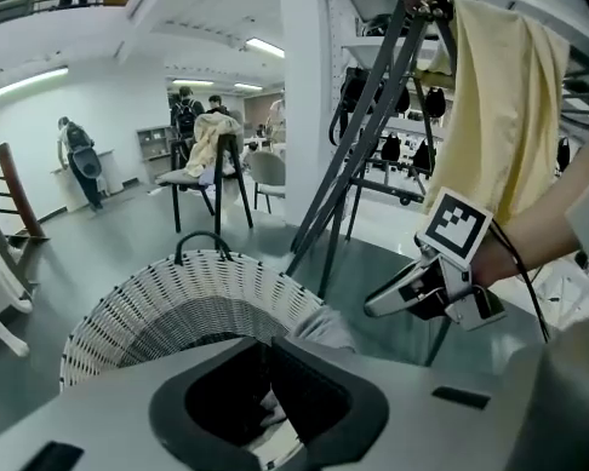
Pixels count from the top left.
Input: I'm checking: the point at <156, 122> further than 1.7 meters from the camera? Write 1 for yes and 0 for no.
Output: 1
Input: What's the distance to the point at <118, 154> from the camera position?
Output: 2.353 meters
Input: Is the basket at <179, 299> nearer to the camera than the point at <325, 154>, or the other way round?
Output: the basket at <179, 299>
Input: So how far away from us is the point at <112, 137> in this picture?
Output: 2.153 meters
Input: What depth would a depth sensor at the camera report for the point at <103, 292>?
Output: 0.652 meters
